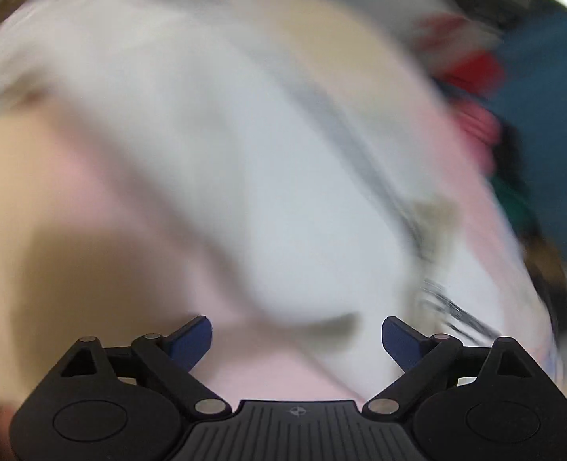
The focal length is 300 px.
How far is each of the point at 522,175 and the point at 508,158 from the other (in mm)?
336

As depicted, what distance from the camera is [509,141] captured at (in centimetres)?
123.3

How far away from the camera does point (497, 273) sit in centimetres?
53.2

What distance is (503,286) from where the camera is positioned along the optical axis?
0.55 m

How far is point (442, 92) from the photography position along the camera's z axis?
4.230 ft

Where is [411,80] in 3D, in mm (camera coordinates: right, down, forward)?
(271, -331, 537)

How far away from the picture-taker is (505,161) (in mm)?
1179

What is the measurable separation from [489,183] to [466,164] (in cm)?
78.6

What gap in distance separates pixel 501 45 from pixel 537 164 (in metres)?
0.74

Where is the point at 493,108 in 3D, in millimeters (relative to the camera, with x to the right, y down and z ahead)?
(1186, -731, 1274)

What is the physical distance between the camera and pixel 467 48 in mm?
988

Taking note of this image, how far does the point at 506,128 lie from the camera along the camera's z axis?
4.142 feet

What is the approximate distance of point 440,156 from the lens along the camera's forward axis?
0.49 m

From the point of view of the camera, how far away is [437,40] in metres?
1.07

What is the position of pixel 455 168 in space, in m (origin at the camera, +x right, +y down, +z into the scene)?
(0.348, -0.133, 0.523)

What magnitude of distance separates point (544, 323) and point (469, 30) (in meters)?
1.25

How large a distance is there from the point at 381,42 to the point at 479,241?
18.53 inches
